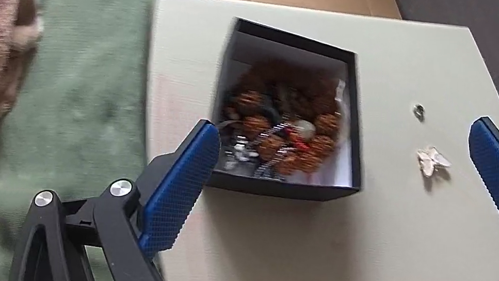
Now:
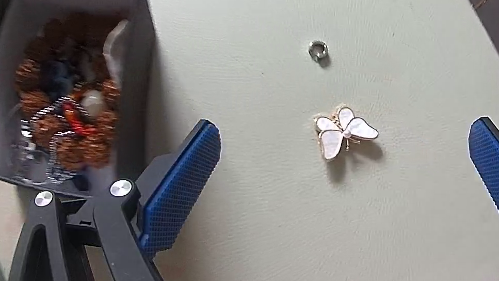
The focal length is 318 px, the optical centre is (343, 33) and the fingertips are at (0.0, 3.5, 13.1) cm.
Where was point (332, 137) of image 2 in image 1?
[428, 163]
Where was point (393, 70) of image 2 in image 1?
[456, 128]
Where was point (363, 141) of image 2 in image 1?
[441, 168]
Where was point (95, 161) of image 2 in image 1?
[310, 169]
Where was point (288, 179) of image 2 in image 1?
[403, 188]
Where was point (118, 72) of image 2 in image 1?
[346, 114]
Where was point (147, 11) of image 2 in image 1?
[354, 76]
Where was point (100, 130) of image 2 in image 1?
[315, 149]
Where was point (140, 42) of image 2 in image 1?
[353, 96]
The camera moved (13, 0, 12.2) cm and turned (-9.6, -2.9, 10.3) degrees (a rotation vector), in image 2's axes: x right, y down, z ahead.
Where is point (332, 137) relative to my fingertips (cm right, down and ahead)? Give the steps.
Match in image 1: (428, 163)
Lens distortion: too large to triangulate
Estimated depth ~ 19.6 cm
Right of the camera ~ -0.7 cm
Down from the camera ~ 6.7 cm
Offset = (right, down, depth) - fingertips = (-0.7, 6.7, 19.6) - (0.0, 3.5, 13.1) = (-0.7, 3.2, 6.5) cm
Is that point where the fingertips would close? no
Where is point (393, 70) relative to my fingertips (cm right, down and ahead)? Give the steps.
Match in image 1: (456, 128)
Lens distortion: too large to triangulate
Estimated depth ~ 24.0 cm
Right of the camera ~ 3.9 cm
Down from the camera ~ 2.9 cm
Offset = (right, down, depth) - fingertips = (3.9, 2.9, 24.0) - (0.0, 3.5, 13.1) = (3.9, -0.6, 10.9) cm
Is that point where the fingertips would close? no
